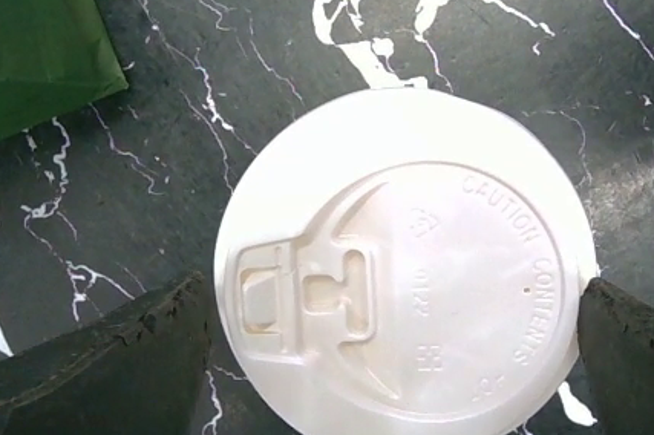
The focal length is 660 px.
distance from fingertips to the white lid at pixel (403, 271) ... 0.8 cm
